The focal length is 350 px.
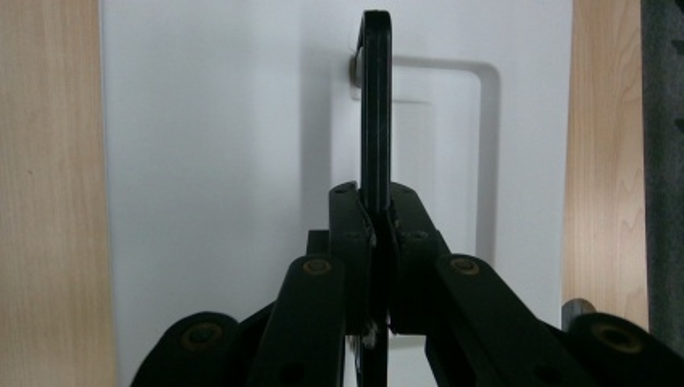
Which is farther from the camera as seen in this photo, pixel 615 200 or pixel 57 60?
pixel 615 200

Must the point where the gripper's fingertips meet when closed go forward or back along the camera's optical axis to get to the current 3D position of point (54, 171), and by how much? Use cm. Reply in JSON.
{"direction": "forward", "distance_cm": 13.7}

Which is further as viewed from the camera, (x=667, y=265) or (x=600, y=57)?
(x=667, y=265)

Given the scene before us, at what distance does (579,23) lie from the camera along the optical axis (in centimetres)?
33.2

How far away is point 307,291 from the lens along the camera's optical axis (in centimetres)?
6.5

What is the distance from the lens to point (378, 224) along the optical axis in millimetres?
90

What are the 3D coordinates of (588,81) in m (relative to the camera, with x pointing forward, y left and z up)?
(0.335, -0.237, 0.108)

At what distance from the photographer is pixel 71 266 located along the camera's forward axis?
25.3 centimetres

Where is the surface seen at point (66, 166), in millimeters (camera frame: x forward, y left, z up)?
(251, 198, 19)

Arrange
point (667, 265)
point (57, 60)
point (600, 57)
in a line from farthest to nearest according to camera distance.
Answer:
1. point (667, 265)
2. point (600, 57)
3. point (57, 60)

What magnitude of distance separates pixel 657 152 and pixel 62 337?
154.4cm

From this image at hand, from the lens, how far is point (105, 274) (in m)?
0.257

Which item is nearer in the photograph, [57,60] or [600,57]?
[57,60]

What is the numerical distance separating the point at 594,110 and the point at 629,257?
151 mm

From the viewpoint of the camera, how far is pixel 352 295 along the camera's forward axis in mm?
78

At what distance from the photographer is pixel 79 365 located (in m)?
0.255

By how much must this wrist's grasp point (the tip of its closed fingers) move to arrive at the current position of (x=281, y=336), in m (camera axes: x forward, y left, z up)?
(-0.058, 0.018, -0.016)

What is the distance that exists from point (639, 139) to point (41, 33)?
52.2 cm

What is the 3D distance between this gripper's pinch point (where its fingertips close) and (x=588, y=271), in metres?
0.330

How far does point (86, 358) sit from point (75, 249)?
0.267 feet

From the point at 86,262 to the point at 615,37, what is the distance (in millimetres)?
504

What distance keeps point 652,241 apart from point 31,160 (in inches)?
61.09

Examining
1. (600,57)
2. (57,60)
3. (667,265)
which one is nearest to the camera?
(57,60)

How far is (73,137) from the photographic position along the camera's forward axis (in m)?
0.251

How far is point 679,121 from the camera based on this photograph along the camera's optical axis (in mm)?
1155

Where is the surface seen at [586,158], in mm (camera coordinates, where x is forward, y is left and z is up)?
(336, -236, 33)

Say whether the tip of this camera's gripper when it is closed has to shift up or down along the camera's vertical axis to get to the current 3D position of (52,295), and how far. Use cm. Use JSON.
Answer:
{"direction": "down", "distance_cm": 6.8}
